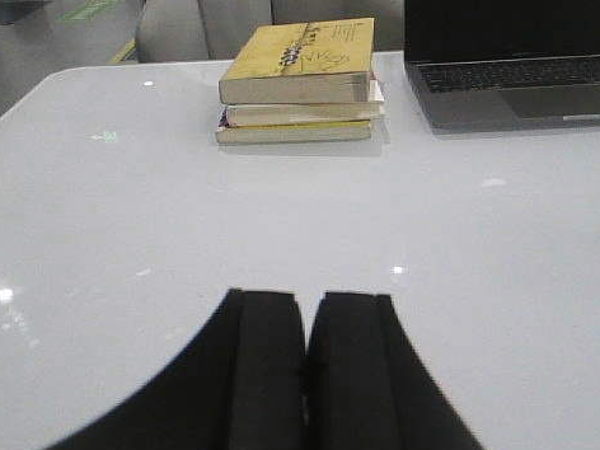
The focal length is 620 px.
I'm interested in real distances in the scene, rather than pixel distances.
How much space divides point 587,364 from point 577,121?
1.125ft

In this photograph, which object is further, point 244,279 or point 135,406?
point 244,279

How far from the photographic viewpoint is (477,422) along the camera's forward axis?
0.31 m

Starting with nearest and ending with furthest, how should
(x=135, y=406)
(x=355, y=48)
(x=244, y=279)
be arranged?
1. (x=135, y=406)
2. (x=244, y=279)
3. (x=355, y=48)

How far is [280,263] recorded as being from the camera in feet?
1.43

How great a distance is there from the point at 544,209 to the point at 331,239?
168 mm

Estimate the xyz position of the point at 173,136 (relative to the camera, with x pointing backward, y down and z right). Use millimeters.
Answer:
(-645, -92, -131)

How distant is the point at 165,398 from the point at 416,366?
3.6cm

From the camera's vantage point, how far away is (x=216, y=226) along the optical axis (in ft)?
1.59

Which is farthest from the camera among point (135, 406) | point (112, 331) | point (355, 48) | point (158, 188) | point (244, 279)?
point (355, 48)

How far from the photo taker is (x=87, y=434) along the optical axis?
0.07 metres

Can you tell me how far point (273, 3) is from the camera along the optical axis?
3.691 ft

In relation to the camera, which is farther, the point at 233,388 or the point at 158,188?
the point at 158,188

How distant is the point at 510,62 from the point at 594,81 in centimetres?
11.0

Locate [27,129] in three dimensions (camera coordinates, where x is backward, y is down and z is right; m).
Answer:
(-0.683, -0.105, -0.297)

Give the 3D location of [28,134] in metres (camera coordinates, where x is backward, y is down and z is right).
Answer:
(-0.672, -0.098, -0.290)

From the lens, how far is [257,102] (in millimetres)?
604

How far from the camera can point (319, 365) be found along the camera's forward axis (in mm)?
94

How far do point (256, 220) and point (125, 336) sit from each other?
147mm

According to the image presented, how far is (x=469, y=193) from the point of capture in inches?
19.84

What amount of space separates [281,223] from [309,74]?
0.18 meters

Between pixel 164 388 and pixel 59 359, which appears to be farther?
pixel 59 359

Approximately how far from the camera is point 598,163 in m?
0.54
